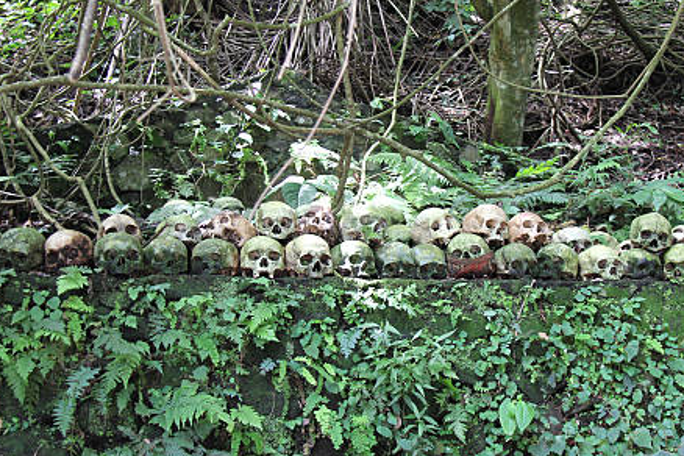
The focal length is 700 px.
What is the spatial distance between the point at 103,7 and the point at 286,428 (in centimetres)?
269

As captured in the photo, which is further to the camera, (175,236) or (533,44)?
(533,44)

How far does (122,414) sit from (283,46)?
14.6 ft

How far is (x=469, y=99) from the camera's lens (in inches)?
300

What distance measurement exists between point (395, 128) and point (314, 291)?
3.06m

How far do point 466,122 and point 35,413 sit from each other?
4945mm

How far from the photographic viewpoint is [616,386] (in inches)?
157

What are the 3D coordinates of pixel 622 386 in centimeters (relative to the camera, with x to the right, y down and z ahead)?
(165, 94, 400)

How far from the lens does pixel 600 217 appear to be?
5.31 m

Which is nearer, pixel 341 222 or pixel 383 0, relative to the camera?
pixel 341 222

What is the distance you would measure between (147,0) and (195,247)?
1.45 m

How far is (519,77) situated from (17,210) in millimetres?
4315

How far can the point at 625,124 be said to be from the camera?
7569mm

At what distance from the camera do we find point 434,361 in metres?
3.85

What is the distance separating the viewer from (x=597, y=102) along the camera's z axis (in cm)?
776

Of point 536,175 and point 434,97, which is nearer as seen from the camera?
point 536,175

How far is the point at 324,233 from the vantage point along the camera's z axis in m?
4.26

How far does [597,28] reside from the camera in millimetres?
8114

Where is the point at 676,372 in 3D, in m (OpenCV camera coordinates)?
(2.00, 0.86, 4.03)

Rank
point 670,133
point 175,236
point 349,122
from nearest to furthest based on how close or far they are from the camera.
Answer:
point 349,122 → point 175,236 → point 670,133

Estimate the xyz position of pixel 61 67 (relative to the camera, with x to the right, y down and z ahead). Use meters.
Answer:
(-2.55, -1.46, 6.67)

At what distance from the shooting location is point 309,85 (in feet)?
21.7

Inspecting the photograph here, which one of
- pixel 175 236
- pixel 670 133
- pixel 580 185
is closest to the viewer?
pixel 175 236
